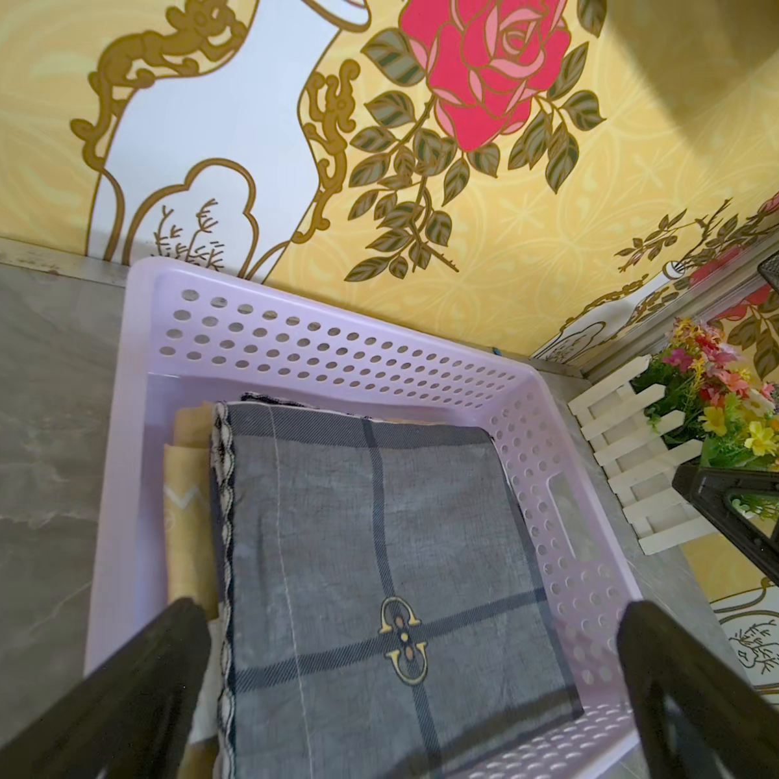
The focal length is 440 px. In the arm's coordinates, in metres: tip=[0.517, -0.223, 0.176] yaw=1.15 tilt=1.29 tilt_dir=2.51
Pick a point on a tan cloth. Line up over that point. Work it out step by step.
Tan cloth: pixel (185, 485)
Spot straight below the gripper: (195, 712)
Gap right in the picture ≈ -0.034 m
Gap up in the picture ≈ 0.087 m
Picture right, in the arm's axes = (cos(yaw), sin(yaw)) = (cos(1.15), sin(1.15)) = (0.408, 0.913)
Picture up, in the arm's axes = (-sin(yaw), cos(yaw)) = (-0.913, 0.408)
Move = gap right * picture right + gap up * picture up = -0.034 * (0.408, 0.913) + 0.087 * (-0.913, 0.408) = (-0.093, 0.004) m
Target = tip + move = (0.517, -0.223) + (-0.093, 0.004) = (0.424, -0.219) m
Distance to move = sqrt((-0.093)^2 + 0.004^2) = 0.093 m
Lined up before moving (within 0.02 m)? 0.093 >= 0.02, so no
